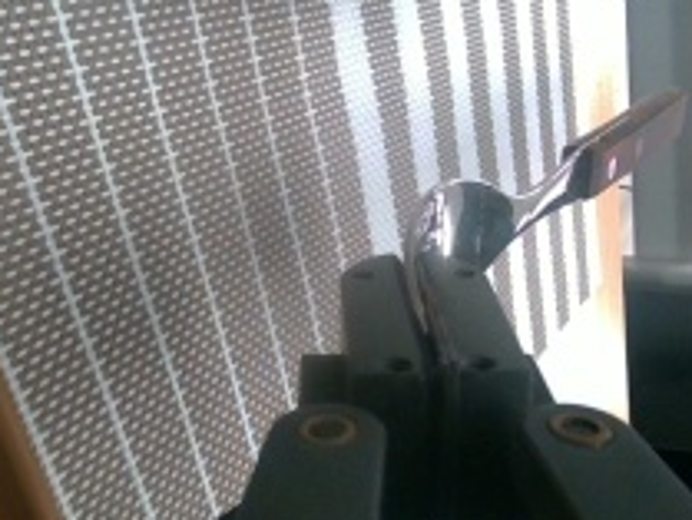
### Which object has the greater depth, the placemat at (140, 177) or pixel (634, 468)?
The farther one is the placemat at (140, 177).

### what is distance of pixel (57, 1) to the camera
Pixel (57, 1) sits about 10 cm away.

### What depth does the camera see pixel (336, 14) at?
Approximately 15 cm.

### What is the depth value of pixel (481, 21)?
21 cm, roughly.

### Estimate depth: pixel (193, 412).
The camera is 13 cm from pixel (193, 412).

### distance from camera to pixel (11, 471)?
Pixel (11, 471) sits about 10 cm away.

